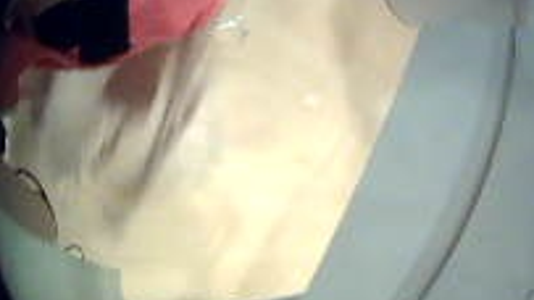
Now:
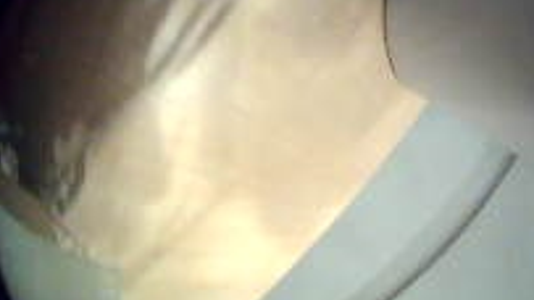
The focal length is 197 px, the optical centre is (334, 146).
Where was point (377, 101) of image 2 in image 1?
[388, 24]
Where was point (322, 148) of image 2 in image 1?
[369, 43]
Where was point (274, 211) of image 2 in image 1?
[352, 82]
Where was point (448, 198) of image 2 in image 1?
[469, 140]
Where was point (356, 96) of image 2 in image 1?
[377, 18]
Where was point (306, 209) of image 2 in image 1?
[367, 90]
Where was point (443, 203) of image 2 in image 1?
[466, 146]
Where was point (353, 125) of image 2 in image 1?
[380, 34]
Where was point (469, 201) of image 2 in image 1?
[487, 136]
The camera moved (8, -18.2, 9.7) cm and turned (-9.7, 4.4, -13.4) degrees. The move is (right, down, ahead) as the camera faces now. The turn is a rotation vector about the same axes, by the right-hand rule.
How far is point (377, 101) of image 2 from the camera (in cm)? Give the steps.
Match in image 1: (388, 24)
Lens distortion: too large to triangulate
Estimated depth ≈ 15.8 cm
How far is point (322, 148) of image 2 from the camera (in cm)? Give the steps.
Match in image 1: (369, 43)
Lens distortion: too large to triangulate
Estimated depth ≈ 14.8 cm
